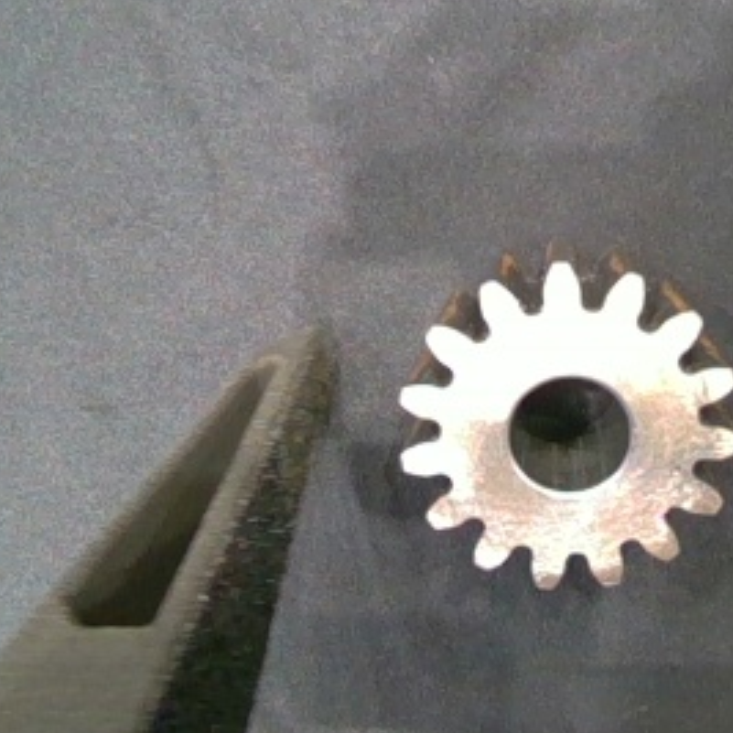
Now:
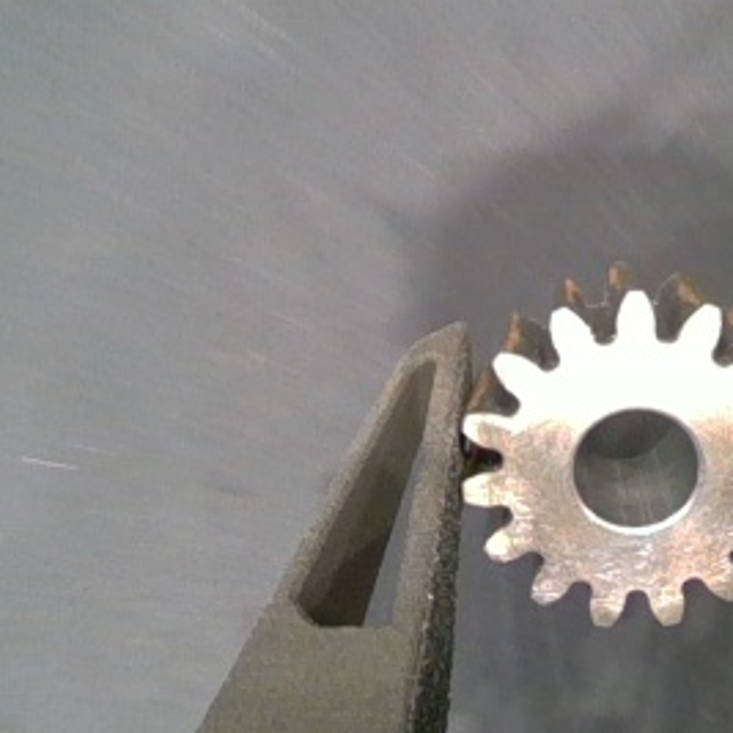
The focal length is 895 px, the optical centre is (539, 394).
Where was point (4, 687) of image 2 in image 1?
out of view
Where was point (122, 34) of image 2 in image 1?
out of view
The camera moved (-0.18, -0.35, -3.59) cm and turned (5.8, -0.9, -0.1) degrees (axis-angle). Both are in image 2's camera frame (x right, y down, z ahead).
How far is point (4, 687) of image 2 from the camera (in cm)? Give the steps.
Same point in image 1: out of view, so can't triangulate
Depth ≈ 17.2 cm
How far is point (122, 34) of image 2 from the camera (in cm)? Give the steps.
Same point in image 1: out of view, so can't triangulate
Depth ≈ 14.9 cm
